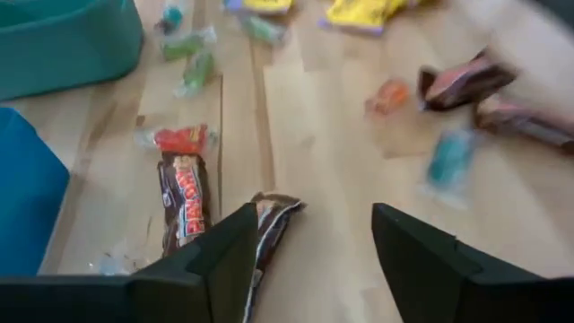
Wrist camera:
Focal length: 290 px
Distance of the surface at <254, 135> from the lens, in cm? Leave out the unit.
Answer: 25.9
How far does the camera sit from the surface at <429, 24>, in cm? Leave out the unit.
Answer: 32.9
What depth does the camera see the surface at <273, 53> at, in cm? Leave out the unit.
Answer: 32.5
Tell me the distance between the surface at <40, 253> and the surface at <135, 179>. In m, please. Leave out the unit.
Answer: 0.081
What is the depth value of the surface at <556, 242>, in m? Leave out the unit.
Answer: 0.185
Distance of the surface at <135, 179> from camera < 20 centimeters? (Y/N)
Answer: N
